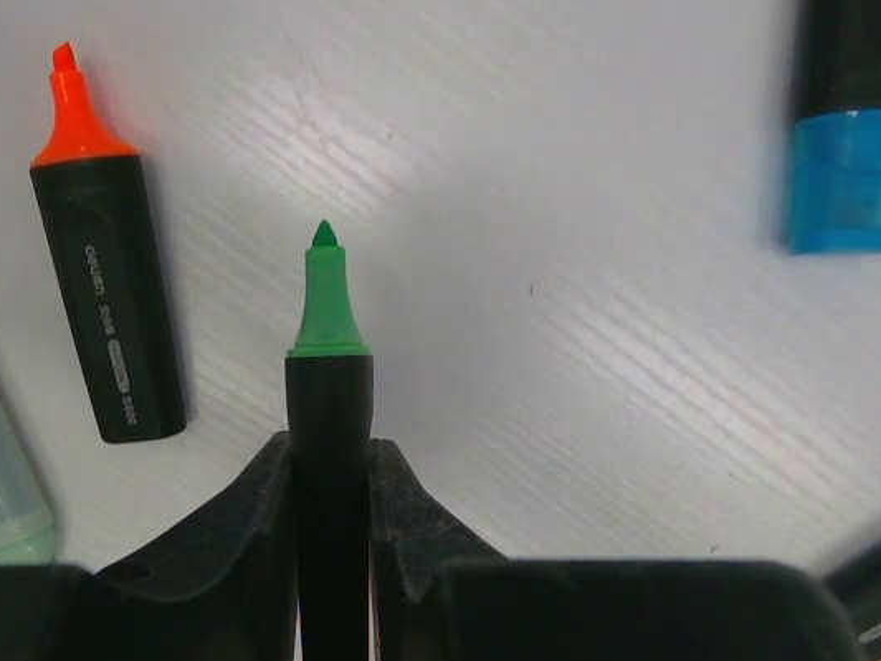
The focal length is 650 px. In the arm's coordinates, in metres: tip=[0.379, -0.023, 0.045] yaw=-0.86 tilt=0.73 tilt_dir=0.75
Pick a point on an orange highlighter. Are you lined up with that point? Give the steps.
Orange highlighter: pixel (88, 179)
Where the gripper would land if lowered vertically: (338, 448)
Gap right in the image: about -0.059 m
Gap up in the image: about 0.063 m
Image right, in the arm's axes = (cos(yaw), sin(yaw)) = (cos(-0.86), sin(-0.86)) = (0.652, -0.758)
Image up, in the arm's axes = (-sin(yaw), cos(yaw)) = (0.758, 0.652)
Move = gap right * image right + gap up * image up = -0.059 * (0.652, -0.758) + 0.063 * (0.758, 0.652) = (0.009, 0.086) m
Goal = tip + move = (0.379, -0.023) + (0.009, 0.086) = (0.388, 0.063) m
Distance to move = sqrt(0.009^2 + 0.086^2) = 0.086 m
Lined up (within 0.02 m)? 0.086 >= 0.02, so no
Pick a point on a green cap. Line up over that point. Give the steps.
Green cap: pixel (328, 334)
Where the gripper would land if lowered vertically: (338, 448)
Gap right in the image: about 0.001 m
Gap up in the image: about 0.028 m
Image right, in the arm's axes = (cos(yaw), sin(yaw)) = (cos(-0.86), sin(-0.86)) = (0.652, -0.758)
Image up, in the arm's axes = (-sin(yaw), cos(yaw)) = (0.758, 0.652)
Move = gap right * image right + gap up * image up = 0.001 * (0.652, -0.758) + 0.028 * (0.758, 0.652) = (0.022, 0.017) m
Goal = tip + move = (0.379, -0.023) + (0.022, 0.017) = (0.401, -0.006) m
Distance to move = sqrt(0.022^2 + 0.017^2) = 0.028 m
Lined up to begin with (within 0.02 m)? 0.028 >= 0.02, so no
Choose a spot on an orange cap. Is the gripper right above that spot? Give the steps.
Orange cap: pixel (78, 137)
Where the gripper would land if lowered vertically: (338, 448)
Gap right in the image: about -0.062 m
Gap up in the image: about 0.072 m
Image right, in the arm's axes = (cos(yaw), sin(yaw)) = (cos(-0.86), sin(-0.86)) = (0.652, -0.758)
Image up, in the arm's axes = (-sin(yaw), cos(yaw)) = (0.758, 0.652)
Move = gap right * image right + gap up * image up = -0.062 * (0.652, -0.758) + 0.072 * (0.758, 0.652) = (0.014, 0.094) m
Goal = tip + move = (0.379, -0.023) + (0.014, 0.094) = (0.393, 0.071) m
Distance to move = sqrt(0.014^2 + 0.094^2) = 0.095 m
Lined up (within 0.02 m)? 0.095 >= 0.02, so no
